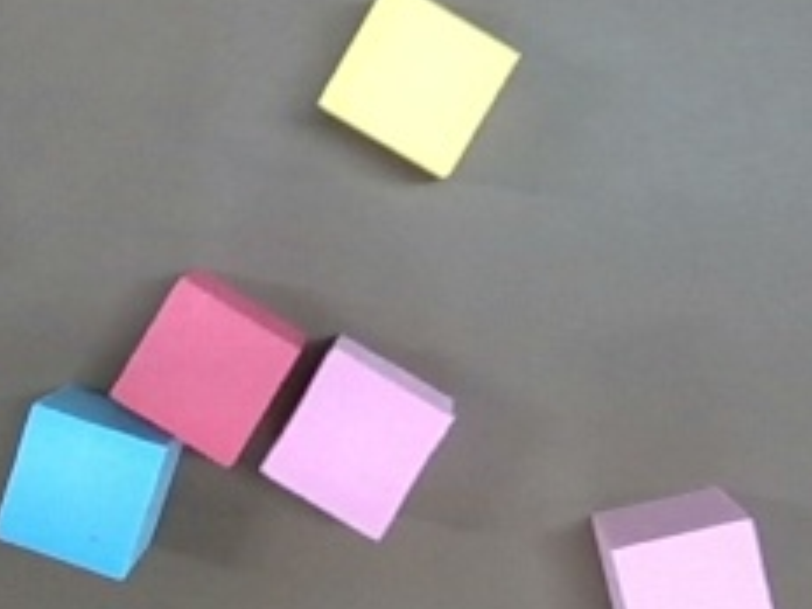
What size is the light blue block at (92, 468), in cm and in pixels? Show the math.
True size ≈ 6.8 cm
Endpoints: (61, 558), (114, 406)
Size in pixels = √((114 − 61)² + (558 − 406)²) = 161 px
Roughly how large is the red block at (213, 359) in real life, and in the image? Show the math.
True size ≈ 6.5 cm
Endpoints: (170, 432), (249, 300)
Size in pixels = √((249 − 170)² + (432 − 300)²) = 154 px
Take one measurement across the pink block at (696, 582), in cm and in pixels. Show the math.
True size ≈ 6.4 cm
Endpoints: (614, 601), (764, 567)
Size in pixels = √((764 − 614)² + (601 − 567)²) = 154 px
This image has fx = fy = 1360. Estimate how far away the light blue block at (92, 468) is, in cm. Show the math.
Distance = focal length × true size / size in pixels = 1360 × 6.8 / 161 = 57.4 cm
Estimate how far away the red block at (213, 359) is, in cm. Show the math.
Distance = focal length × true size / size in pixels = 1360 × 6.5 / 154 = 57.4 cm
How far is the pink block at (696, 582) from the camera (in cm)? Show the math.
Distance = focal length × true size / size in pixels = 1360 × 6.4 / 154 = 56.5 cm
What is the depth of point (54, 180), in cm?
62.7
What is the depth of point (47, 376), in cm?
63.1
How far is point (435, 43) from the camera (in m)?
0.570
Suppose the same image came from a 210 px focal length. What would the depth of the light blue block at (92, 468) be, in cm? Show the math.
Distance = focal length × true size / size in pixels = 210 × 6.8 / 161 = 8.9 cm
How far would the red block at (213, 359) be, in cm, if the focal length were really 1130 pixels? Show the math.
Distance = focal length × true size / size in pixels = 1130 × 6.5 / 154 = 47.7 cm
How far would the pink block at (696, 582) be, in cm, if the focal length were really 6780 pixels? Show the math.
Distance = focal length × true size / size in pixels = 6780 × 6.4 / 154 = 281.8 cm
